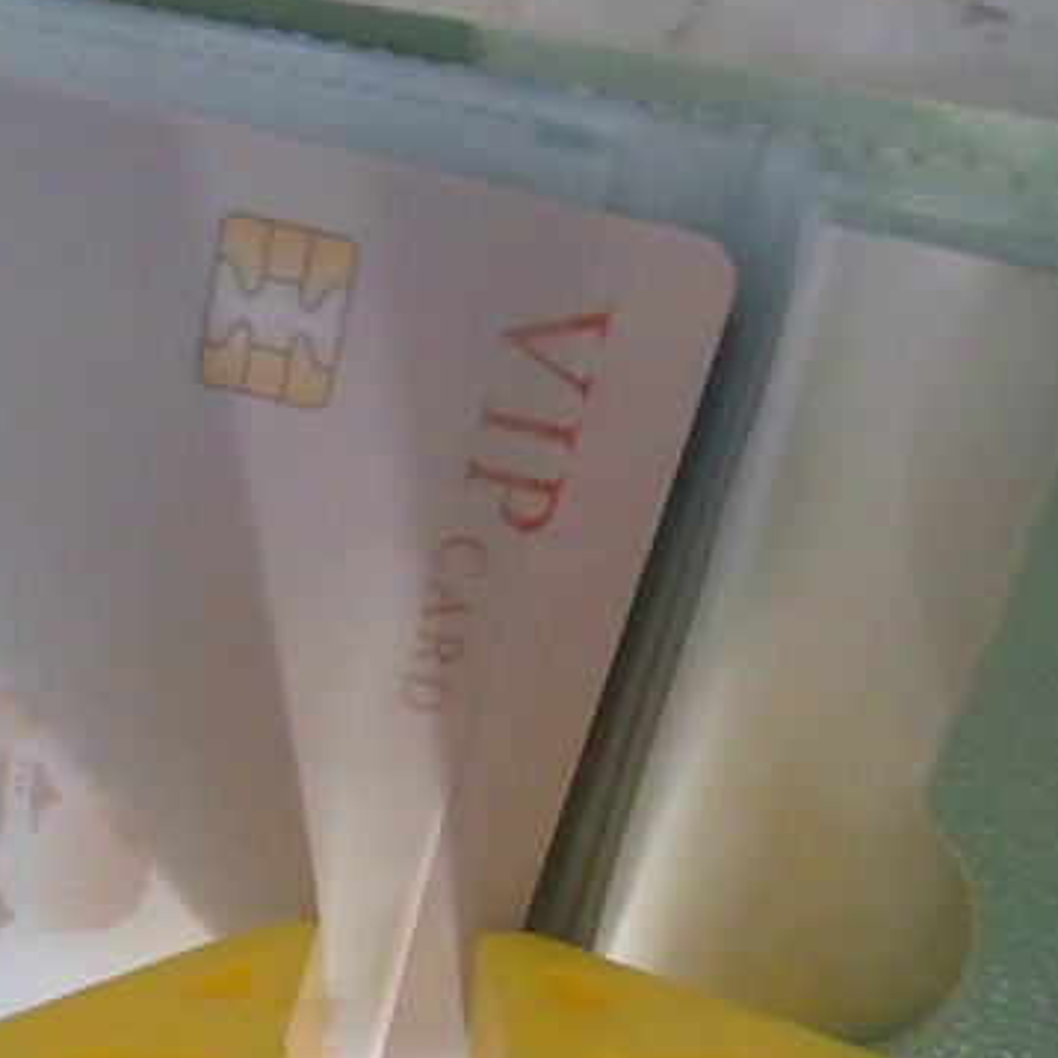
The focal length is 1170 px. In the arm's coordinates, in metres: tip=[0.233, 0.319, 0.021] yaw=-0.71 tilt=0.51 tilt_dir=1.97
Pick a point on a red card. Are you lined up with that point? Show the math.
Red card: pixel (187, 557)
Going straight down, the gripper lands at: (399, 984)
Gap right in the picture ~ -0.011 m
Gap up in the picture ~ 0.036 m
Picture right, in the arm's axes = (cos(yaw), sin(yaw)) = (cos(-0.71), sin(-0.71)) = (0.758, -0.652)
Picture up, in the arm's axes = (-sin(yaw), cos(yaw)) = (0.652, 0.758)
Move = gap right * picture right + gap up * picture up = -0.011 * (0.758, -0.652) + 0.036 * (0.652, 0.758) = (0.015, 0.034) m
Goal = tip + move = (0.233, 0.319) + (0.015, 0.034) = (0.248, 0.353) m
Length of the move = sqrt(0.015**2 + 0.034**2) = 0.037 m
Lined up (within 0.02 m)? 0.037 >= 0.02, so no
